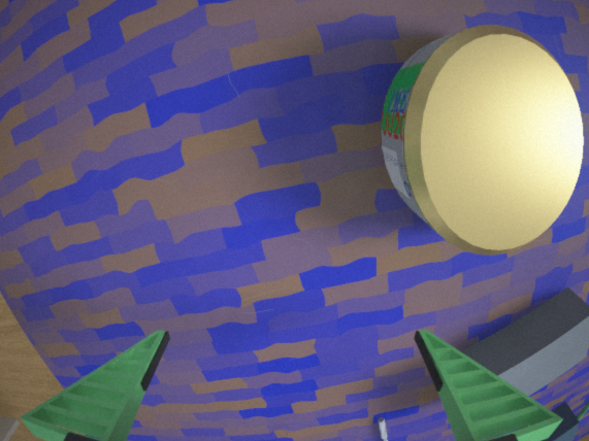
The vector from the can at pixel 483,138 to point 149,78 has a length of 12.6 cm.
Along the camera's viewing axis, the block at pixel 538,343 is 13.5 cm out.
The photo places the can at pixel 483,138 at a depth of 8.9 cm.
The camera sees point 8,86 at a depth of 10.7 cm.
